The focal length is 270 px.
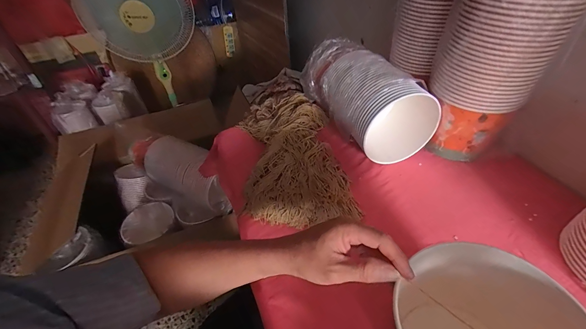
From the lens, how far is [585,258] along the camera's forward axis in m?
0.39

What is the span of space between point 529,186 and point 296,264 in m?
0.51

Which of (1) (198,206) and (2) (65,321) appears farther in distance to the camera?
(1) (198,206)

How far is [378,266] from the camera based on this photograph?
0.931 feet

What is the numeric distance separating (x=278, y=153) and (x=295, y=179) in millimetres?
79

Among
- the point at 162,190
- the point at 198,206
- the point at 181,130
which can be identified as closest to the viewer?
the point at 198,206

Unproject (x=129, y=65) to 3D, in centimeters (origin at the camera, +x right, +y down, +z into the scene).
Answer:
(-112.9, -68.9, 188.8)

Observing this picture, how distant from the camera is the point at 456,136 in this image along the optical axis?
54.7cm

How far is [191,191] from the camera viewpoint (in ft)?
2.89

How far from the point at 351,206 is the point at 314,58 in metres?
0.44

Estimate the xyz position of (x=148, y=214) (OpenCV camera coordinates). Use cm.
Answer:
(-49.1, 17.0, 92.5)

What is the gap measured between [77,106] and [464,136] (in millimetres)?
1892

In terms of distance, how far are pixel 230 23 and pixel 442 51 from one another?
1934 millimetres

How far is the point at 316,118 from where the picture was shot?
68.7cm

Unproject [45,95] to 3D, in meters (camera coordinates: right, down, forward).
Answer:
(-1.492, -0.418, 1.643)

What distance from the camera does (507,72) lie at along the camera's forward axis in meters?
0.43

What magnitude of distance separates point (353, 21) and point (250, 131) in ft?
3.46

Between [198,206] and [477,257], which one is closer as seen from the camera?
[477,257]

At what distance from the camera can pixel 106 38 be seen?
165.1cm

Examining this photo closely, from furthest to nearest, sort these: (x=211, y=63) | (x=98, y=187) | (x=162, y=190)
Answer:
(x=211, y=63) → (x=98, y=187) → (x=162, y=190)

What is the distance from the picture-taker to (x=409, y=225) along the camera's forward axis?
19.75 inches

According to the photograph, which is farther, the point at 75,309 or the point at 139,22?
the point at 139,22

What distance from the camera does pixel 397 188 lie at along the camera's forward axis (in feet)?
1.80
